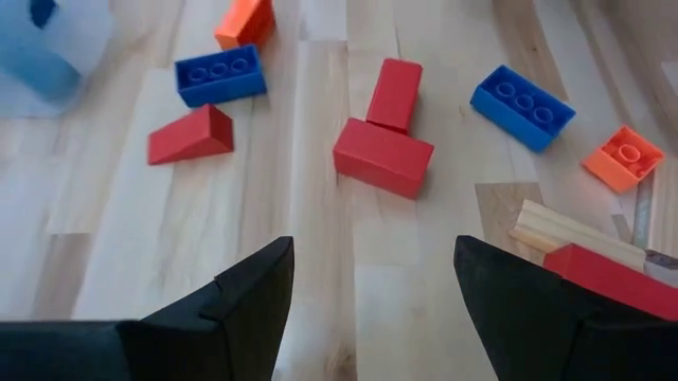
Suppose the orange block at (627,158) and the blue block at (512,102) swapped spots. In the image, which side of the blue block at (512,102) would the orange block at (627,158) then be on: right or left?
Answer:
left
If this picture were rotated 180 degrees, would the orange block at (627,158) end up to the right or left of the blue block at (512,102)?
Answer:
left
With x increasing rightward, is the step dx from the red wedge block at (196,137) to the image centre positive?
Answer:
yes
